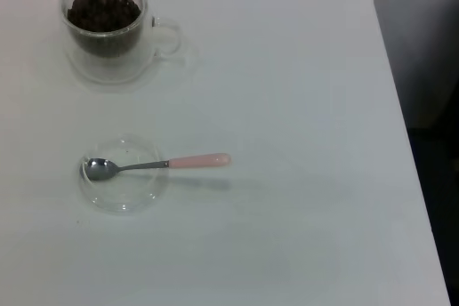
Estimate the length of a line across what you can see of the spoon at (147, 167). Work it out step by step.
Actual span ≈ 14.1 cm
Edges: (84, 170), (228, 164)
Apparent span = √((228 − 84)² + (170 − 164)²) = 144 px
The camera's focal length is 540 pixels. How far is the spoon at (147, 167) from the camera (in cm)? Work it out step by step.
Distance from the camera = focal length × actual span ÷ apparent span = 540 × 14.1 ÷ 144 = 52.9 cm
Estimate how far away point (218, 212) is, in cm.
51.6
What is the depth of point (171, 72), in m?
0.59
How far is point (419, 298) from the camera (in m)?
0.48
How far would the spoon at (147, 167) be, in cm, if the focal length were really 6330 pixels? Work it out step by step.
Distance from the camera = focal length × actual span ÷ apparent span = 6330 × 14.1 ÷ 144 = 619.8 cm
